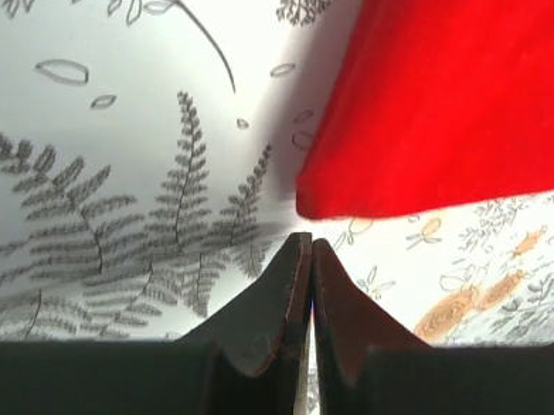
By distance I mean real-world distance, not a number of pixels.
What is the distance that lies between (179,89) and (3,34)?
3.2 cm

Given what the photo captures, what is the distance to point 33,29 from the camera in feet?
0.29

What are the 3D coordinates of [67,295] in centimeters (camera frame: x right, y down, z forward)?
(-4.8, 2.0, 13.2)

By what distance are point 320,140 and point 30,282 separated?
0.232ft

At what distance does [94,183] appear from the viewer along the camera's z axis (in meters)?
0.11

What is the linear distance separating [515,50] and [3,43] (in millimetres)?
117

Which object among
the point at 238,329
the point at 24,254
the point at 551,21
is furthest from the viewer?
the point at 551,21

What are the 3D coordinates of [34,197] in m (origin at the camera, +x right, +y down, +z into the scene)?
(-0.046, -0.002, 0.110)

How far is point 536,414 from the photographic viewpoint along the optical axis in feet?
0.10

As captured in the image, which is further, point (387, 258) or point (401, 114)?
point (387, 258)

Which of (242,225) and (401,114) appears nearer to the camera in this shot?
(401,114)

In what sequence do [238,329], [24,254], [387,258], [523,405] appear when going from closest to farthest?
[523,405] < [238,329] < [24,254] < [387,258]

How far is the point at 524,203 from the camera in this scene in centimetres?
22.8

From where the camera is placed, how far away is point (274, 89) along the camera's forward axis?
0.12 m

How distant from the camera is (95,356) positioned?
0.112 ft

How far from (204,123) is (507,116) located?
92 millimetres

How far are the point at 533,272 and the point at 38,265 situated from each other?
259 millimetres

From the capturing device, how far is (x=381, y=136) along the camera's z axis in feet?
0.41

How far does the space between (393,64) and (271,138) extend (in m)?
0.03

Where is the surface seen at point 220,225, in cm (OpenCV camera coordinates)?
(-1.4, 0.4, 14.2)

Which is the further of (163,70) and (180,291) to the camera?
(180,291)

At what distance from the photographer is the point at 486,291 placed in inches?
10.89

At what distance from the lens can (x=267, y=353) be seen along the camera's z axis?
74mm
